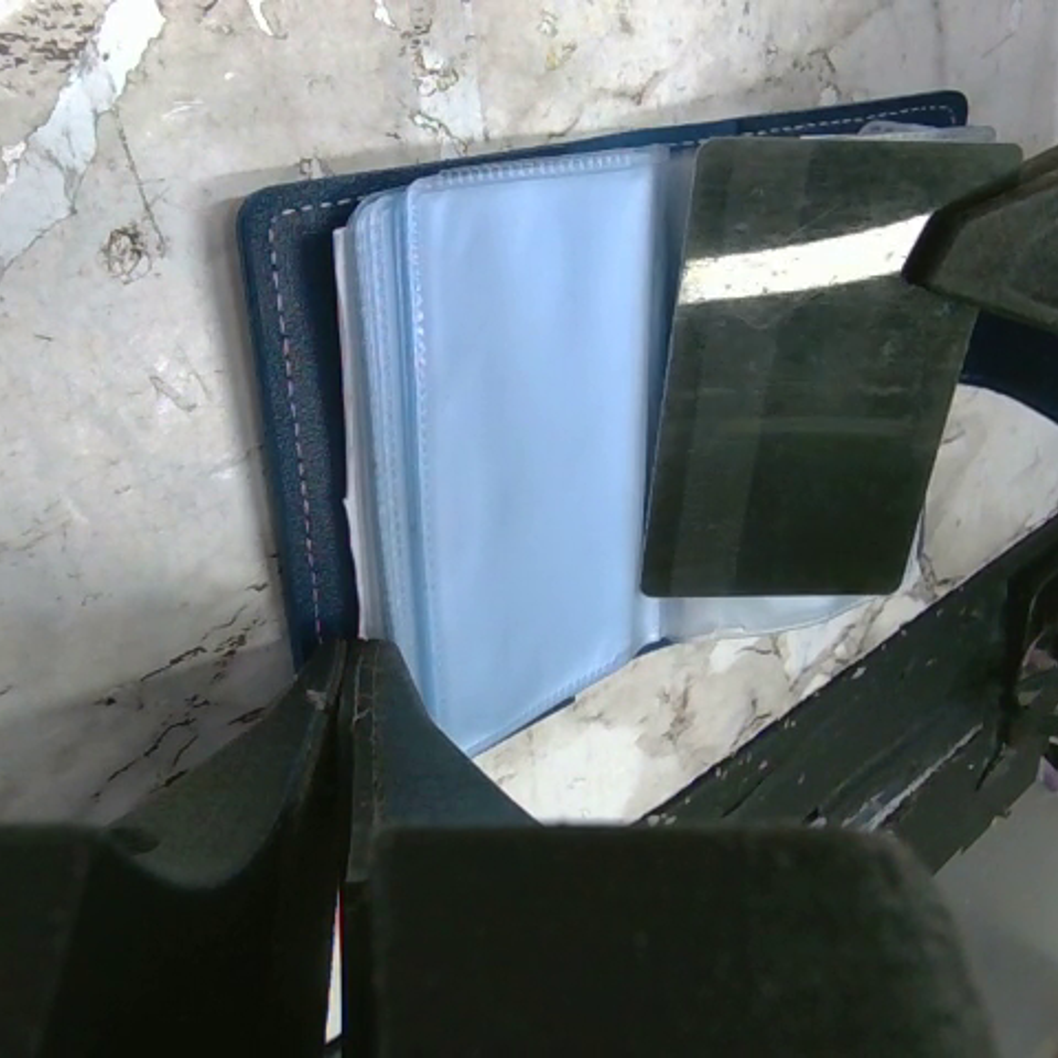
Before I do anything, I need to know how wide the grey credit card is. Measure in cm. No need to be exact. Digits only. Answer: 5
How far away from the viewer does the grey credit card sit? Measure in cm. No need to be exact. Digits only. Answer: 17
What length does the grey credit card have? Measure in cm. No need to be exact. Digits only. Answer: 8
